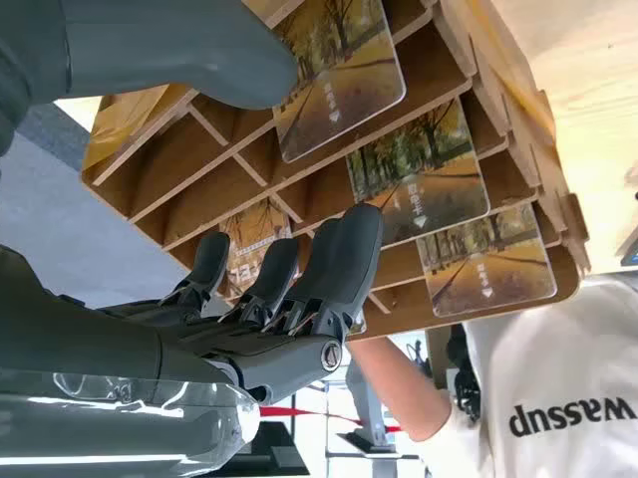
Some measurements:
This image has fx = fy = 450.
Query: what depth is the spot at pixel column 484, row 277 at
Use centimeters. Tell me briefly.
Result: 16.6 cm or so.
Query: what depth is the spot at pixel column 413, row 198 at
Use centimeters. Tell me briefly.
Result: 15.0 cm or so.
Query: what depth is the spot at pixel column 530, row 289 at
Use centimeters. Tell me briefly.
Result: 15.6 cm or so.
